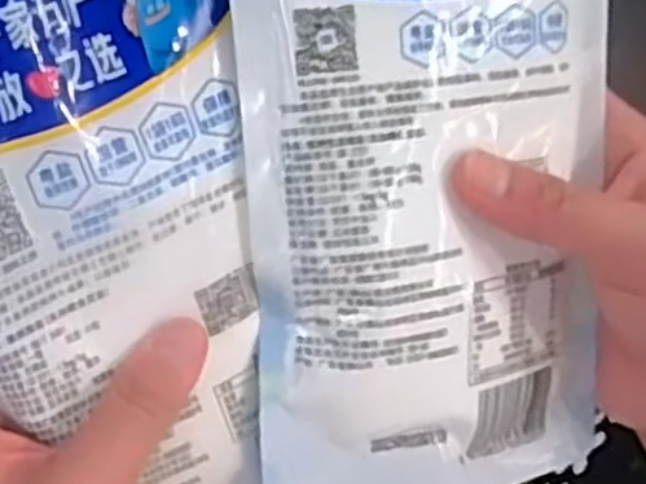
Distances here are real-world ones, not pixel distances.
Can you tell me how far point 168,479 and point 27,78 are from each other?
0.385 ft

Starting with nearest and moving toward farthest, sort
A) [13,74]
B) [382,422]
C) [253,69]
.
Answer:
[13,74], [253,69], [382,422]

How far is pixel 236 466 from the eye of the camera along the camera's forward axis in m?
0.26

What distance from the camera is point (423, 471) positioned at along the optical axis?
0.28m

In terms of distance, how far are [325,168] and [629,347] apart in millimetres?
105

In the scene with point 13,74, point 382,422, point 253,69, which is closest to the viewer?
point 13,74

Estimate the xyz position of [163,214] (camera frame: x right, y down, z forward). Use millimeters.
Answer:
(-42, -7, 231)

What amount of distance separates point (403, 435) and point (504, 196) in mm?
76

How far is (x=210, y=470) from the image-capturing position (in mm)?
257

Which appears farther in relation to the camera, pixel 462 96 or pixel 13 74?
pixel 462 96

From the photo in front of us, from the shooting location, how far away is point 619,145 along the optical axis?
0.917ft

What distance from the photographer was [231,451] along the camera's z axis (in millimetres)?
257

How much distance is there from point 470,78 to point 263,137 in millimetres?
58

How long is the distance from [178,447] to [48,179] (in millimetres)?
84

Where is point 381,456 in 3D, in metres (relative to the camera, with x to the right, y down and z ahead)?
(0.015, 0.062, 0.272)

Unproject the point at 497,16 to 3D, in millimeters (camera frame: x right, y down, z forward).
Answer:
(46, -61, 251)

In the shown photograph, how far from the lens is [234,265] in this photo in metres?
0.25

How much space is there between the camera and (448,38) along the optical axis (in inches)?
9.63

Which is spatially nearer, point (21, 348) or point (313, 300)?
point (21, 348)

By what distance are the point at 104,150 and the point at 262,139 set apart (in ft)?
0.14

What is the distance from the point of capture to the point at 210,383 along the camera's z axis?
0.821 ft

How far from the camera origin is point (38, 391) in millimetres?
226
